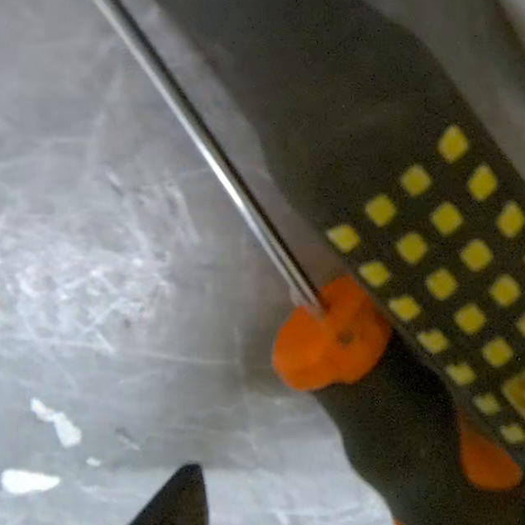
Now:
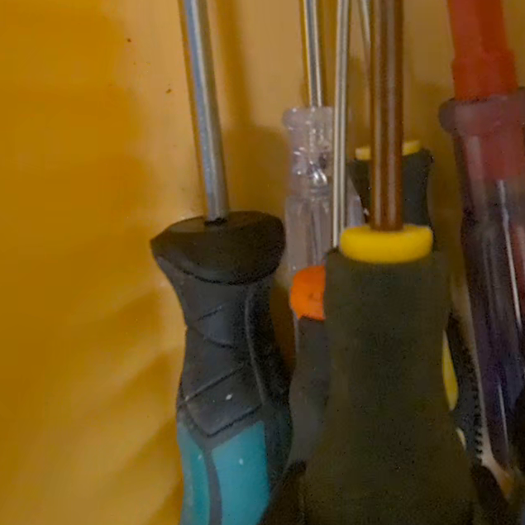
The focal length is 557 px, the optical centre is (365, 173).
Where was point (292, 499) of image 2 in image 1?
on the gripper
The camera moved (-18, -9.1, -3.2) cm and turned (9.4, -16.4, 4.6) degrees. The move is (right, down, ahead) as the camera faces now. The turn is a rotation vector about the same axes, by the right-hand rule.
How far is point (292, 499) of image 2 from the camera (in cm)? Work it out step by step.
In image 1: it moves with the camera, so can't triangulate
Depth ≈ 8.5 cm
